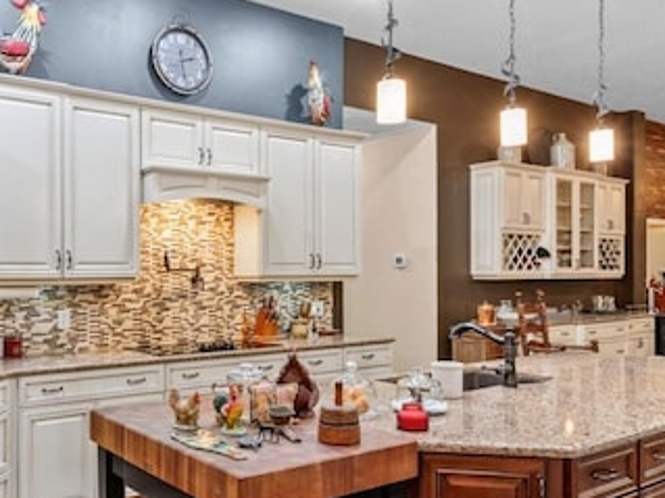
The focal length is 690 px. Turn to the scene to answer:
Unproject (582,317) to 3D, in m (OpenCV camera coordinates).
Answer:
(2.29, 0.65, 6.88)

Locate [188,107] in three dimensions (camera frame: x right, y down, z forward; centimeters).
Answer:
(-87, -85, 410)

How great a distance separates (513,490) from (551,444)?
166 millimetres

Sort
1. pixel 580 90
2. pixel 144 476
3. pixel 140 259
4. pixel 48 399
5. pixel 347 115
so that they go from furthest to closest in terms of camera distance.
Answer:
pixel 580 90 → pixel 347 115 → pixel 140 259 → pixel 48 399 → pixel 144 476

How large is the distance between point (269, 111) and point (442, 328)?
248 centimetres

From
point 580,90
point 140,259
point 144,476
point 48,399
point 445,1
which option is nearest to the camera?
point 144,476

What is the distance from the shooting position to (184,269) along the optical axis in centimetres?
443

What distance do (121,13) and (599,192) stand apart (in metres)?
5.18

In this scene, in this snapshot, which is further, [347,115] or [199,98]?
[347,115]

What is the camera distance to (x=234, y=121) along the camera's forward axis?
14.2 feet

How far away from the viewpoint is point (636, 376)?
3.25m

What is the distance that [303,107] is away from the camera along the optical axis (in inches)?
197

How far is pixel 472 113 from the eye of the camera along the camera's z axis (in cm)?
649

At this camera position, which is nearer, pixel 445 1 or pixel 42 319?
pixel 42 319

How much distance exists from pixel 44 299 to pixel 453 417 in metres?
2.51

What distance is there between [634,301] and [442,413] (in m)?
6.51

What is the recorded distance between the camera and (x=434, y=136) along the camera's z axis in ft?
20.0

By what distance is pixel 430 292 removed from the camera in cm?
605

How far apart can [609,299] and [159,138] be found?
558cm

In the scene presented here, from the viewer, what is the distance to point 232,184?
13.9 ft

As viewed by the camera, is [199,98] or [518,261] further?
[518,261]

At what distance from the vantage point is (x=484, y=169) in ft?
20.7

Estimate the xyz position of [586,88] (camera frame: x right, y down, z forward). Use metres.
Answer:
(2.45, -1.57, 7.36)
